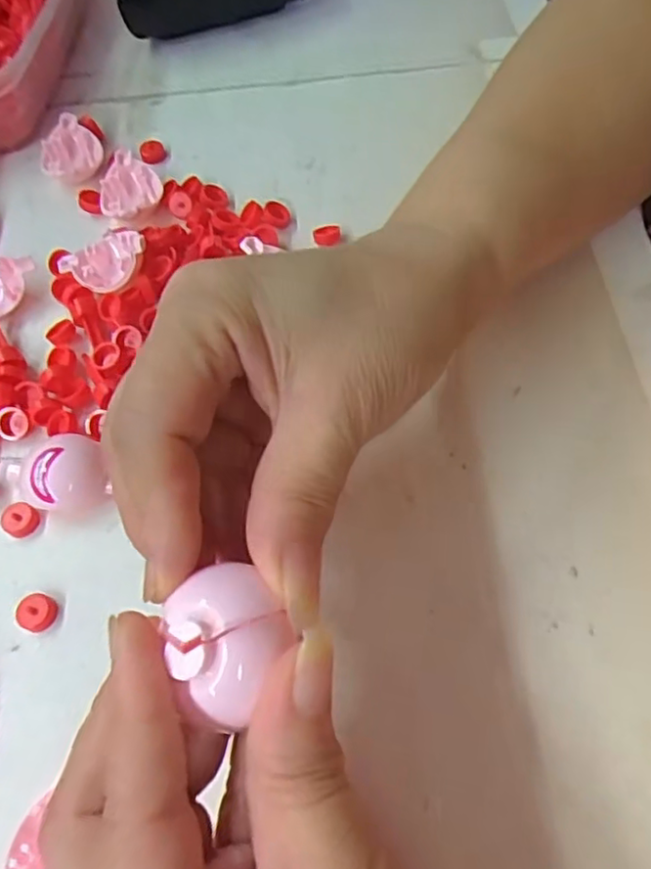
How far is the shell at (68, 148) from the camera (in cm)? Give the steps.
Edge pixels: (70, 112), (70, 185)
True size ≈ 3.6 cm
Size in the image = 185 - 112 = 73 px
Focal length ≈ 630 px
Depth = focal length × true size / size in the image = 630 × 3.6 / 73 = 31.1 cm
